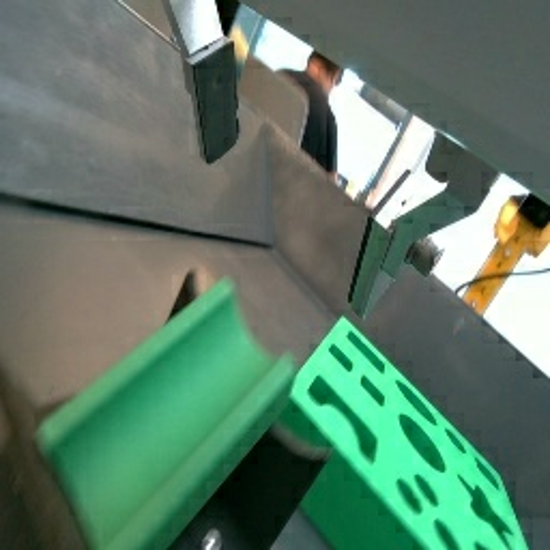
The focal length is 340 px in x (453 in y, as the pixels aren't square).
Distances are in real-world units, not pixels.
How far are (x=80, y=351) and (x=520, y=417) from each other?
56.3 cm

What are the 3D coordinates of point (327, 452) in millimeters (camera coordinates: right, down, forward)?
(30, 69, 173)

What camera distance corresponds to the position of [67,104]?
329 mm

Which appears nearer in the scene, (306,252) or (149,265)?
(149,265)

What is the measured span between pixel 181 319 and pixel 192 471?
5.7 cm

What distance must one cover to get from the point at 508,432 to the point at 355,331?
0.871ft

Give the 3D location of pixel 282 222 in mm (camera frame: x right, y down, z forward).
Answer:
(27, -78, 660)

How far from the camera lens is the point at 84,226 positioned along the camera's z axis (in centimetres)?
32.7

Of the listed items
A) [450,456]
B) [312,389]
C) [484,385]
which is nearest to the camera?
[312,389]

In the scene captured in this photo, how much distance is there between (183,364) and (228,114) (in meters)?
0.095

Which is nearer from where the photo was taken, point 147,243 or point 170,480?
point 170,480

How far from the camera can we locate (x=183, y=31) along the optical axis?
0.130 m

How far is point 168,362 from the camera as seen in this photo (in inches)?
6.54

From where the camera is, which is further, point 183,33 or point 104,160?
point 104,160

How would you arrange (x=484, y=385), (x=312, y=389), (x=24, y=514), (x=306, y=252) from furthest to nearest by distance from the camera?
(x=306, y=252)
(x=484, y=385)
(x=312, y=389)
(x=24, y=514)

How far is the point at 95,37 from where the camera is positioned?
0.367 m

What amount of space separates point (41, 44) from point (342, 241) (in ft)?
1.554

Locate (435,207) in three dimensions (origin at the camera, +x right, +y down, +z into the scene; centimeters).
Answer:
(4.7, -1.4, 9.4)

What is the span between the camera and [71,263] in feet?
0.912

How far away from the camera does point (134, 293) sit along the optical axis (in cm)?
30.2

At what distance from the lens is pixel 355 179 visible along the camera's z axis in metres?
2.516

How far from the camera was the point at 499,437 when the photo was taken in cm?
48.3

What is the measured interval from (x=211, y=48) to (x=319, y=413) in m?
0.191
